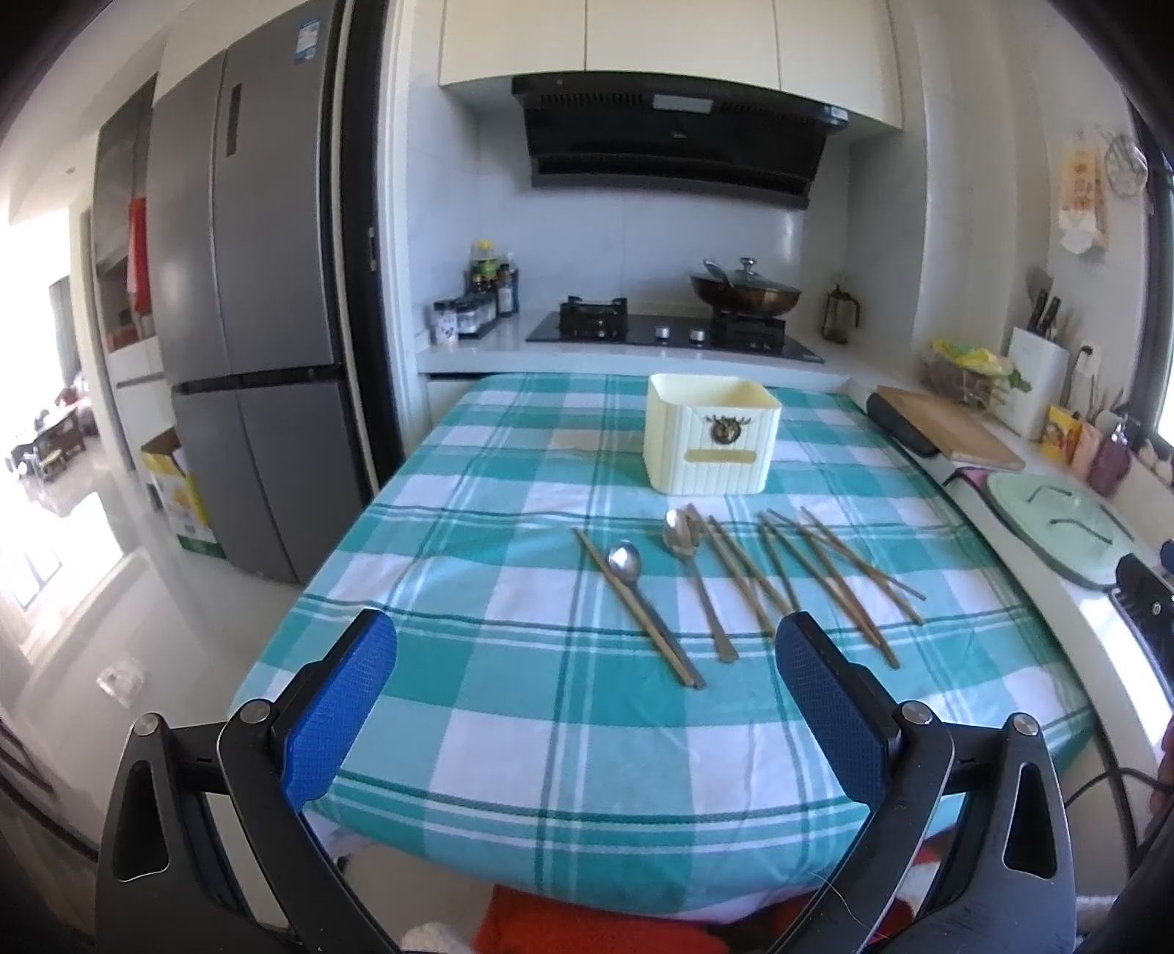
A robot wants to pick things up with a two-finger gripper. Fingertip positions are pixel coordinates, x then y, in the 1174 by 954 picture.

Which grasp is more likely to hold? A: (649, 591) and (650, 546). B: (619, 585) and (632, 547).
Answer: B

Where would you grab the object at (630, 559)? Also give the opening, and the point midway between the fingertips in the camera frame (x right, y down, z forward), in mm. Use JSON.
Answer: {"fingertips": [[599, 563], [651, 567]], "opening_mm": 52, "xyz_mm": [43, 81, 458]}

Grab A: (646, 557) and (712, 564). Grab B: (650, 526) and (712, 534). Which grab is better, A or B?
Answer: B

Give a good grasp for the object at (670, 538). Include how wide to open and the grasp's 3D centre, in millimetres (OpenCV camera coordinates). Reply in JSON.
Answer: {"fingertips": [[653, 532], [706, 541]], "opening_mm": 60, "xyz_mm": [107, 57, 497]}

